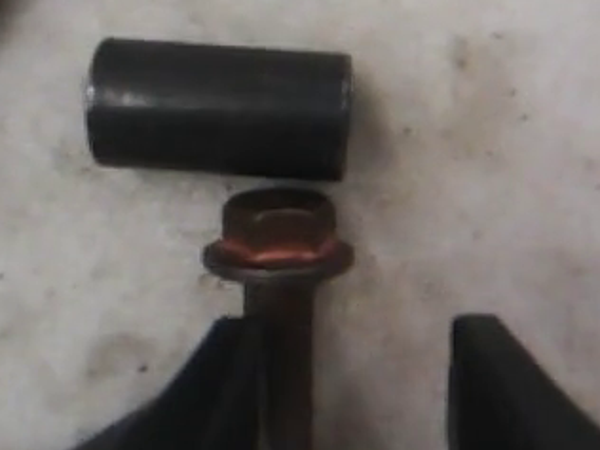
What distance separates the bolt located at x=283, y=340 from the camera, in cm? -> 12.4 centimetres
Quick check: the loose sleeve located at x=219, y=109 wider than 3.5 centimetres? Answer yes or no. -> no
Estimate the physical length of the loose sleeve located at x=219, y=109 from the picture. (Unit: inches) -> 1.3 inches
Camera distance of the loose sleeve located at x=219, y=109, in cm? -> 11.9 centimetres
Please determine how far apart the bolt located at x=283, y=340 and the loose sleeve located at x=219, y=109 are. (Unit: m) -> 0.032 metres
